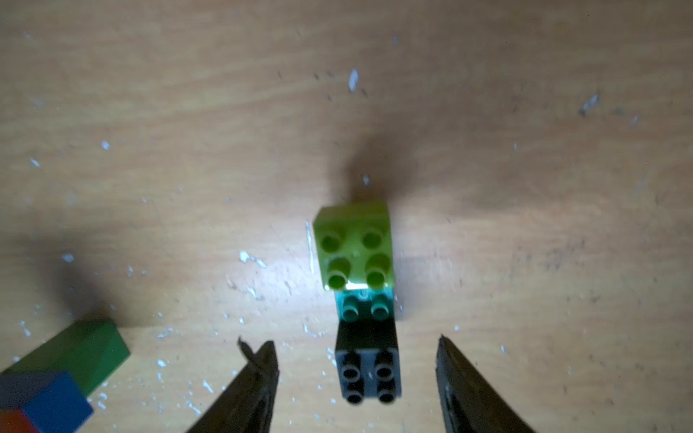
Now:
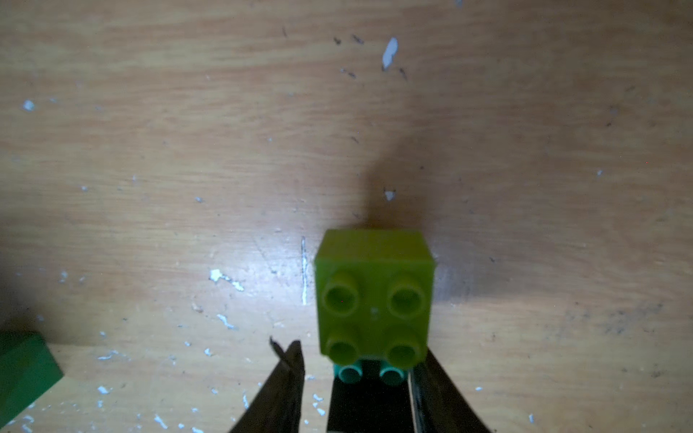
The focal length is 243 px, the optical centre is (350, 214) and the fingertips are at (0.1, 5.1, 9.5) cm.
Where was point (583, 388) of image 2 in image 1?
[539, 318]
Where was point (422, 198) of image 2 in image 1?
[390, 180]
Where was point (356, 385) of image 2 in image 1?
[355, 322]
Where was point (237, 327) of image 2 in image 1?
[263, 297]
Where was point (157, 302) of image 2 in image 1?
[201, 284]
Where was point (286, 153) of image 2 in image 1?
[288, 158]
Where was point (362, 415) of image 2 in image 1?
[360, 335]
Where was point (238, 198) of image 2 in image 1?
[257, 195]
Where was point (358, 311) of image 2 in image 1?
[345, 252]
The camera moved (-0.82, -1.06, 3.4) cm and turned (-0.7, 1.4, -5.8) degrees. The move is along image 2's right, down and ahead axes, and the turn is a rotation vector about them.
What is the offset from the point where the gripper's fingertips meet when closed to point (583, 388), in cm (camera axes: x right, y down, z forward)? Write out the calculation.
In image 1: (539, 318)
Lens distortion: small
With the camera's turn undone = (539, 318) rotated by (0.7, -1.4, 5.8) degrees = (518, 330)
Disparity in x = 518 - 583 = -65 px
Pixels from centre = 518 - 350 = 168 px
Depth = (focal length × move right - pixels from centre × move ahead) / disparity = (243 × (-0.82) - 168 × 3.4) / (-65) = (-199.26 - 571.2) / (-65) = -770.46 / (-65) = 11.9 cm
Right of the camera ≈ 11.5 cm
Down from the camera ≈ 8.0 cm
From the fingertips = (right, down, depth) - fingertips = (11.5, 8.0, 11.9) - (0.1, 5.1, 9.5) = (11.4, 2.9, 2.4) cm
Between the fingers? no
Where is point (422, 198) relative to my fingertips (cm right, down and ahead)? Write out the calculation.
In image 1: (390, 180)
Lens distortion: small
With the camera's turn undone = (390, 180) rotated by (0.7, -1.4, 5.8) degrees = (387, 181)
Disparity in x = 387 - 422 = -35 px
Pixels from centre = 387 - 350 = 37 px
Depth = (focal length × move right - pixels from centre × move ahead) / disparity = (243 × (-0.82) - 37 × 3.4) / (-35) = (-199.26 - 125.8) / (-35) = -325.06 / (-35) = 9.3 cm
Right of the camera = (x - centre x) × depth / focal length = (422 - 350) × 9.3 / 243 = 2.8 cm
Down from the camera = (y - centre y) × depth / focal length = (198 - 214) × 9.3 / 243 = -0.6 cm
From the fingertips = (right, down, depth) - fingertips = (2.8, -0.6, 9.3) - (0.1, 5.1, 9.5) = (2.7, -5.7, -0.2) cm
Between the fingers? no
